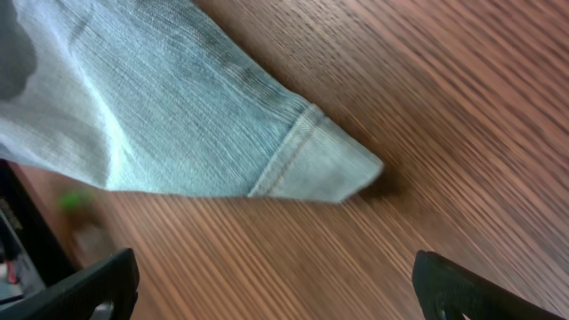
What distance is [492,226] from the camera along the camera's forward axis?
0.363 ft

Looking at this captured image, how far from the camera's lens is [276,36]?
137 mm

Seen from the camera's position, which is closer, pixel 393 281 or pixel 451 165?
pixel 451 165

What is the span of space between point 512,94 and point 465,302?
74 mm

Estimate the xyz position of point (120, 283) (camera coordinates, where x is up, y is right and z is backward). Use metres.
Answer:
(-0.037, -0.047, -0.084)

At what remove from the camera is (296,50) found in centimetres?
13.4

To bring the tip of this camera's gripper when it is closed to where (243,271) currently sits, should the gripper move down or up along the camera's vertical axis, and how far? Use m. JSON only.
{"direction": "down", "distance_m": 0.036}

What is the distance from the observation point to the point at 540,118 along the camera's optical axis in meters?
0.098

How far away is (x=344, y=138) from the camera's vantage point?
0.127m

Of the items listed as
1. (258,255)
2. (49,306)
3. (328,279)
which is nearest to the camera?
(49,306)

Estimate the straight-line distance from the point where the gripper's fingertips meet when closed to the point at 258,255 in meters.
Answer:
0.081

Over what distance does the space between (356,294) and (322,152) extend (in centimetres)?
7.6

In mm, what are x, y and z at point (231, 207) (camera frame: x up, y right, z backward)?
(-29, -30, -174)

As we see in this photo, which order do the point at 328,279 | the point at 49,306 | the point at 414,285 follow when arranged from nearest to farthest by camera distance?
the point at 49,306 < the point at 414,285 < the point at 328,279

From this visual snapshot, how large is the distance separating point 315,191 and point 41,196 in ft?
1.043

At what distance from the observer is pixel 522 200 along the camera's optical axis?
0.105 metres

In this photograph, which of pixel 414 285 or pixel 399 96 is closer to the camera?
pixel 414 285

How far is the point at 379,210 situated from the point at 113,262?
10.5cm

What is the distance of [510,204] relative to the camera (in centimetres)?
10.6

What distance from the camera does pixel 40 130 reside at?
0.639 ft

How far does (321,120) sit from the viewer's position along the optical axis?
12.9cm

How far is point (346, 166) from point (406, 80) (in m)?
0.043

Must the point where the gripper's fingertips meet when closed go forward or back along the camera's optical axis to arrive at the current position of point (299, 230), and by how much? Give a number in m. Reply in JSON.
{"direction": "forward", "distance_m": 0.059}

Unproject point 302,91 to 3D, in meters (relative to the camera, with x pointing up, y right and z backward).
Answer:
(0.032, 0.010, -0.137)

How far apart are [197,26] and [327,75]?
0.242 ft

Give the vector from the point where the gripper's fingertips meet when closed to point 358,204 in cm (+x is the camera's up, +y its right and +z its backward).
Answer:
(1.3, 3.6, -4.0)
